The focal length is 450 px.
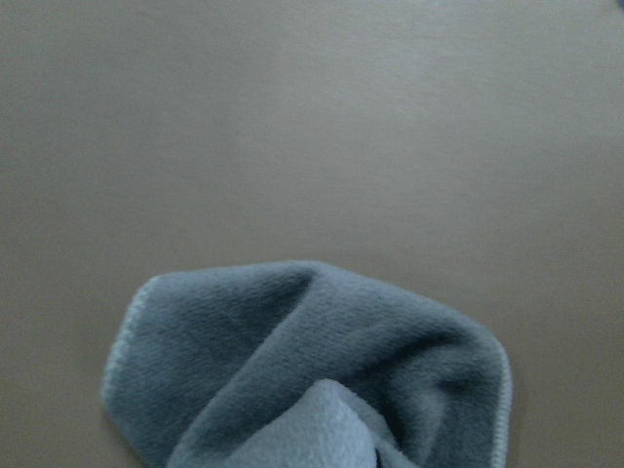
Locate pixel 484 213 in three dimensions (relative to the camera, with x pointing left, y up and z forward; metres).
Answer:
(-0.078, 0.009, 0.207)

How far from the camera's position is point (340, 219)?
0.665ft

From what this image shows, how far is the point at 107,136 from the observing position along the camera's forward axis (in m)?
0.20

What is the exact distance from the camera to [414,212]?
0.20m

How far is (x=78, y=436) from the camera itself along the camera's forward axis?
18.8 cm

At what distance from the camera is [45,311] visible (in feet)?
0.63

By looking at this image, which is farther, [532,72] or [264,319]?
[532,72]

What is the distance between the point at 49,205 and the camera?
19.6cm

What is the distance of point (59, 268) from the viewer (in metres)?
0.19

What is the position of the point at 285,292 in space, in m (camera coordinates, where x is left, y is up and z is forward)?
(0.012, -0.025, 0.187)

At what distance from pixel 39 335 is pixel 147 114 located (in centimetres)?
10.6

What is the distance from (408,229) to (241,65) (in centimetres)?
10.7

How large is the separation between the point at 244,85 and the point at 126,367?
0.13 metres

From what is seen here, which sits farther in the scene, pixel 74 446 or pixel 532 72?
pixel 532 72

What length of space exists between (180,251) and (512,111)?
0.17 m

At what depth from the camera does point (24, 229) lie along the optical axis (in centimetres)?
19.5

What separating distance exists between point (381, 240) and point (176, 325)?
9.5 centimetres

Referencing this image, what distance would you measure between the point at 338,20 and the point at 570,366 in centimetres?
19.1

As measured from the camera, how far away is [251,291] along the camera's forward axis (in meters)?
0.19

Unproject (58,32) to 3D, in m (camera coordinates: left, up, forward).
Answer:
(0.116, 0.091, 0.204)
